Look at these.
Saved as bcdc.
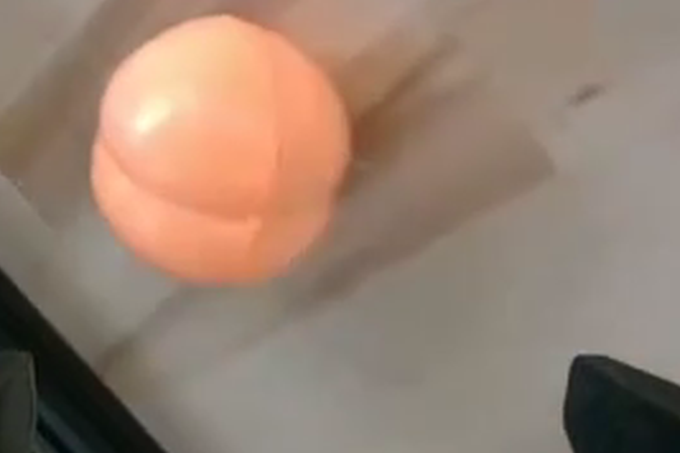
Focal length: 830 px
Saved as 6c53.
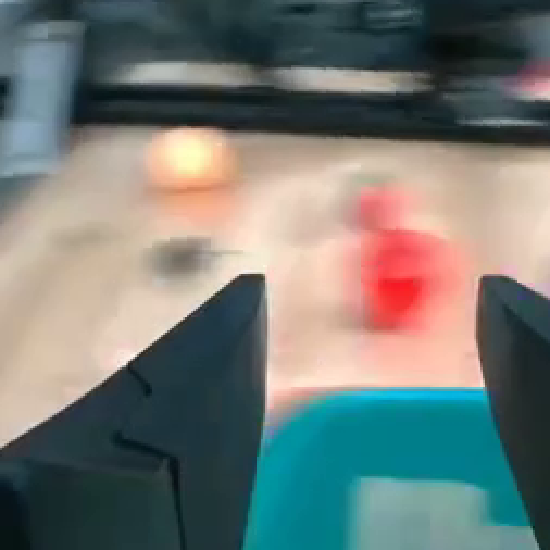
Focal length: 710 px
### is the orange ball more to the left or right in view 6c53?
left

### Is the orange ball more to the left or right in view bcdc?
left

